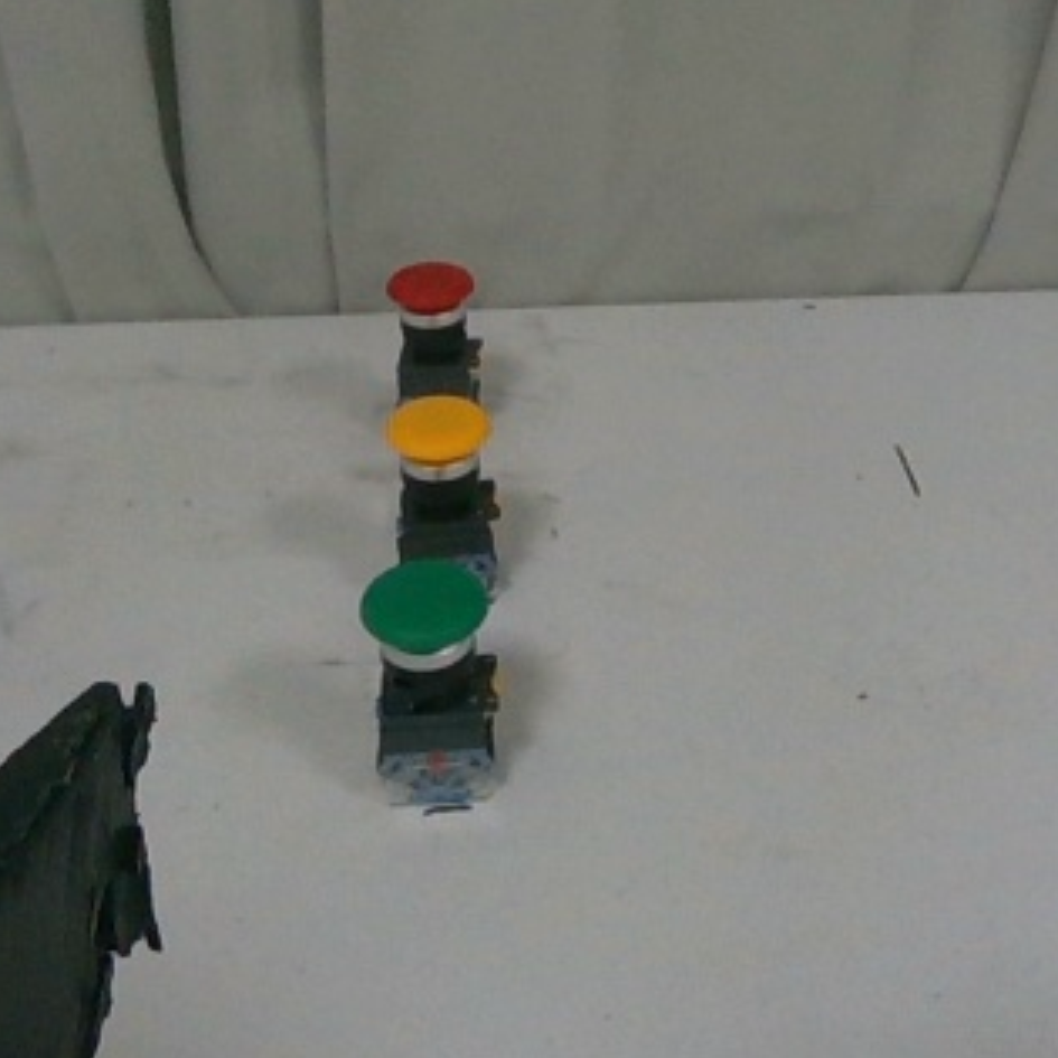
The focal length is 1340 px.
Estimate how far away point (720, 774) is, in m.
0.440
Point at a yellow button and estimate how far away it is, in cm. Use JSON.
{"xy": [434, 431], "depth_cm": 47.9}
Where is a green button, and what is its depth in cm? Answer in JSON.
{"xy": [428, 606], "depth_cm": 39.7}
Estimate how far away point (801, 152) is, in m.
0.661
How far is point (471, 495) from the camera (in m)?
0.489
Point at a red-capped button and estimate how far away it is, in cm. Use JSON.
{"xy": [434, 287], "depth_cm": 57.7}
